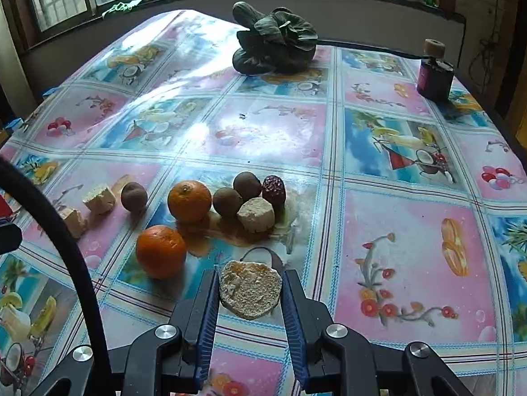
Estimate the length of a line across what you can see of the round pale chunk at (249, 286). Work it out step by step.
Actual span ≈ 2.6 cm
Endpoints: (246, 319), (252, 261)
Span in pixels = √((252 − 246)² + (319 − 261)²) = 58 px
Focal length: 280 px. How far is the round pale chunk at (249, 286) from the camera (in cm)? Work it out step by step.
Distance = focal length × actual span / span in pixels = 280 × 2.6 / 58 = 12.6 cm
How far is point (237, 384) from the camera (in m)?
0.13
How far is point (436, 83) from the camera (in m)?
0.31
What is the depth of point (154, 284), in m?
0.18
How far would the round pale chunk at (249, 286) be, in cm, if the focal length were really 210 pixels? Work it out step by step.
Distance = focal length × actual span / span in pixels = 210 × 2.6 / 58 = 9.4 cm
